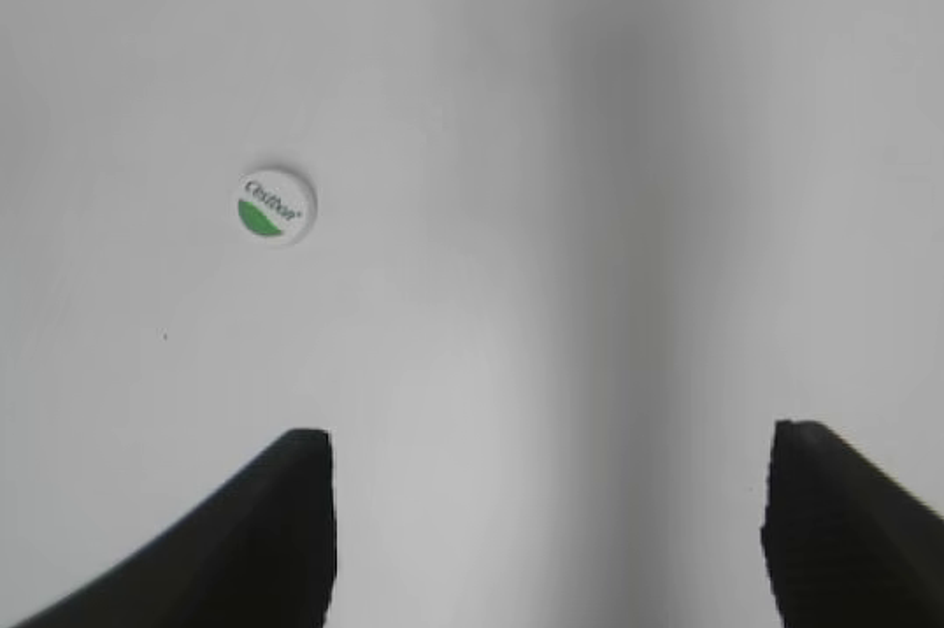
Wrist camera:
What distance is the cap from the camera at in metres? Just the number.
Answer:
0.349
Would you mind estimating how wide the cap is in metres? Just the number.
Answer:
0.030
